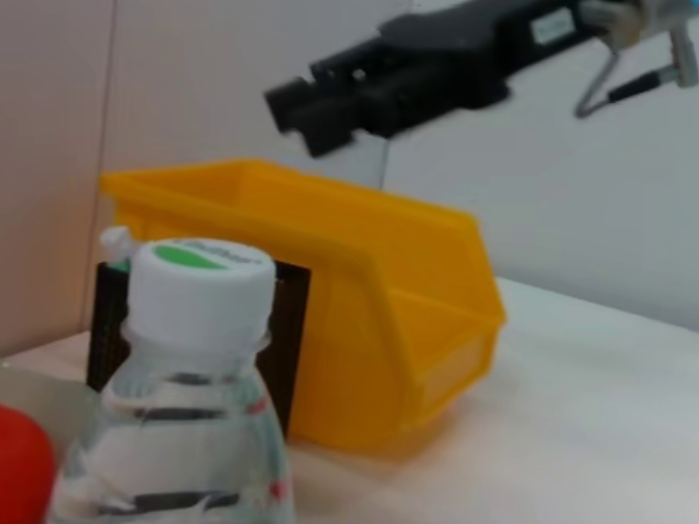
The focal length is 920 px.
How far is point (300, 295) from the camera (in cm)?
45.0
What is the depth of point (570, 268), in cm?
92.7
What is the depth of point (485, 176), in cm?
93.8
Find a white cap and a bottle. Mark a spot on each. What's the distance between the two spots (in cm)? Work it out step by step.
White cap: at (199, 295), depth: about 20.1 cm
Bottle: at (177, 477), depth: about 20.8 cm
Difference across the image: about 4.2 cm
Depth difference = 20.8 - 20.1 = 0.7 cm
Total distance = sqrt(difference across the image^2 + depth difference^2) = sqrt(4.2^2 + 0.7^2) = 4.3 cm
